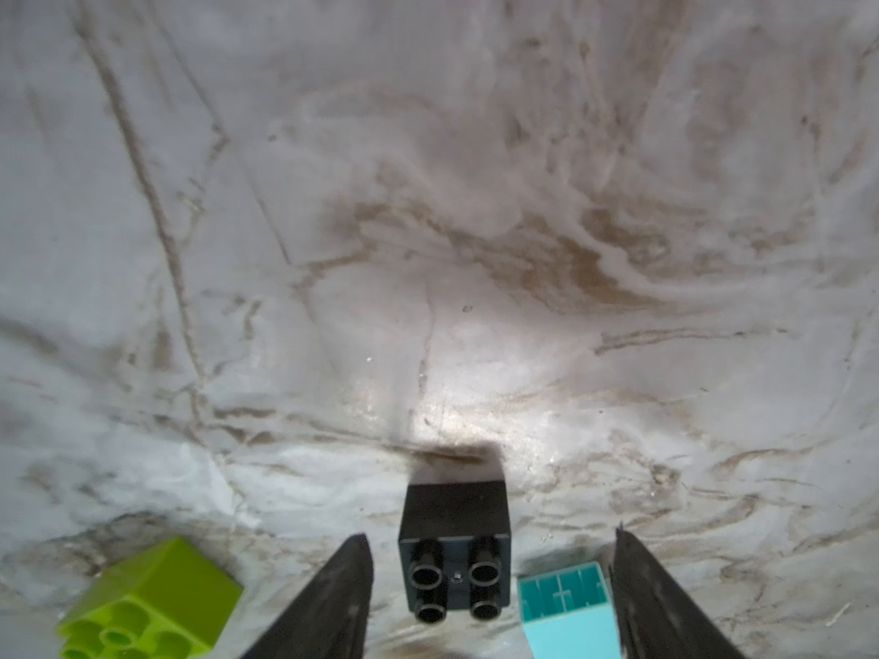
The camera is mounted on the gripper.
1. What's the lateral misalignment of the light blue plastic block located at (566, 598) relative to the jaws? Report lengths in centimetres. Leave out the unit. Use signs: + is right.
2.6
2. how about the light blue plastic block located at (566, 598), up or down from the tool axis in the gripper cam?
down
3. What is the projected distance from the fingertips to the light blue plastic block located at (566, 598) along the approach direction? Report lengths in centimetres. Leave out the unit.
1.5
